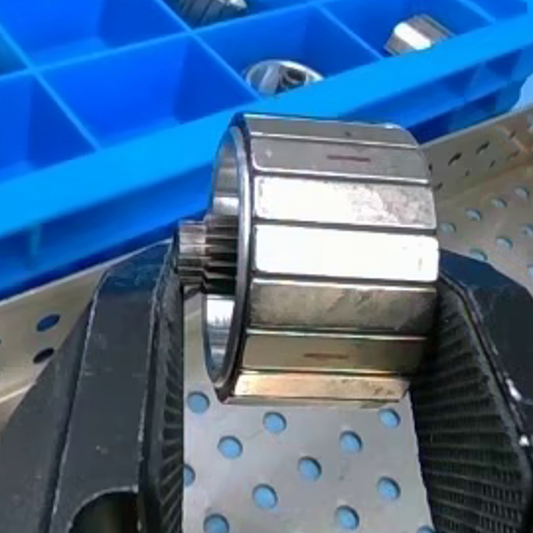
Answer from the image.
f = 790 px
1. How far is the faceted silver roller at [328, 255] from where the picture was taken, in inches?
3.4 inches.
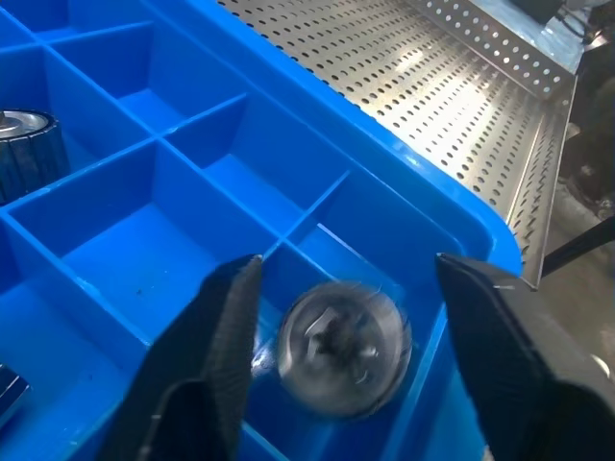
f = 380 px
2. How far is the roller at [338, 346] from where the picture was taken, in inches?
4.1 inches.
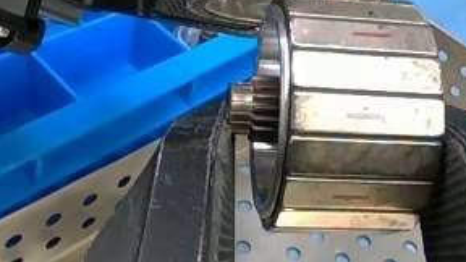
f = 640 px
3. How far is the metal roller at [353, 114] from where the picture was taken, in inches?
3.2 inches.
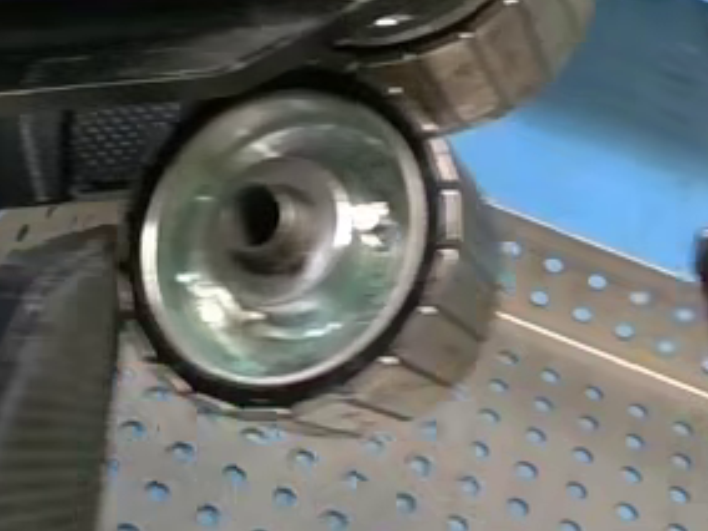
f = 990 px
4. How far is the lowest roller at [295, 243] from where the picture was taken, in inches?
4.0 inches.
